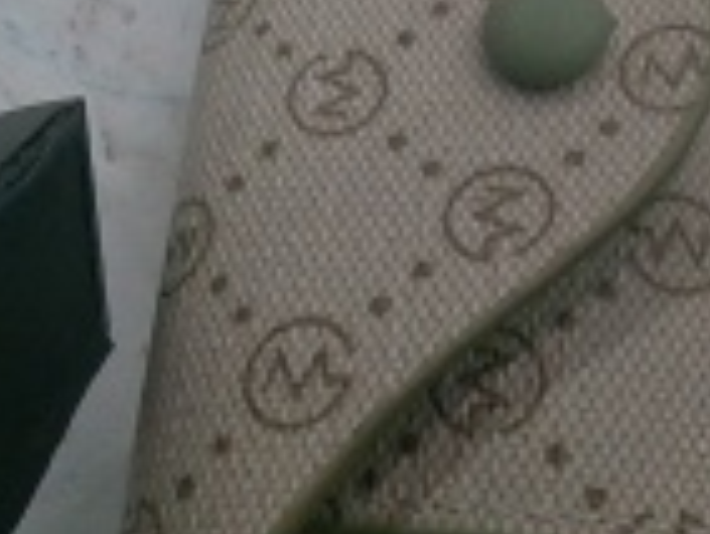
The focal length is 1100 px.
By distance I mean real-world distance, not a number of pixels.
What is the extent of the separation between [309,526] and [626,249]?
31mm

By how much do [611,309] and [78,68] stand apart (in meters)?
0.073

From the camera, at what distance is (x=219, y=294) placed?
0.282ft

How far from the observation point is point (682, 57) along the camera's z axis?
83 mm

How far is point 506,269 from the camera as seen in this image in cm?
8.0

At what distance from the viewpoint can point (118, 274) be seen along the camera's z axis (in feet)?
0.379

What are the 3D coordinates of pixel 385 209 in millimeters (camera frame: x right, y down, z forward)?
(2, -5, 85)

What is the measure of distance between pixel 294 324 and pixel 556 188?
22mm

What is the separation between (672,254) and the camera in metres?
0.084

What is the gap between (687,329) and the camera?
8.2 cm

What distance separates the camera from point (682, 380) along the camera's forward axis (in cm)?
8.1

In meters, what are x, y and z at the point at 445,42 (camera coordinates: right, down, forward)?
(0.008, -0.019, 0.089)

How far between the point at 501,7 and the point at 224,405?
38 millimetres

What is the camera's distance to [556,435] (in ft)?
0.261

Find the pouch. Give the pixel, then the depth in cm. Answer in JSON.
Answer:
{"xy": [516, 173], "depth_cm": 8.3}
